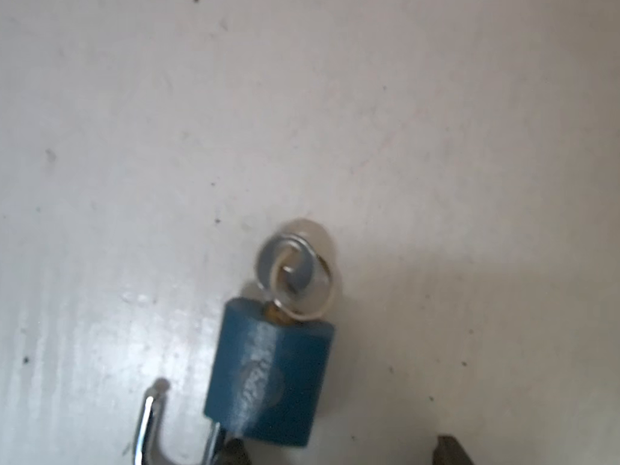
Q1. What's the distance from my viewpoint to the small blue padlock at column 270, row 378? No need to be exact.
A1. 9 cm

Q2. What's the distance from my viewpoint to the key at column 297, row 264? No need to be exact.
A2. 9 cm

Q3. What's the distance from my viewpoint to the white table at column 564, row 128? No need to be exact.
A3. 9 cm

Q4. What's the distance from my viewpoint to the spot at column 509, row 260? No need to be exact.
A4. 9 cm

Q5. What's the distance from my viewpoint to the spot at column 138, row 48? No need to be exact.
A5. 9 cm

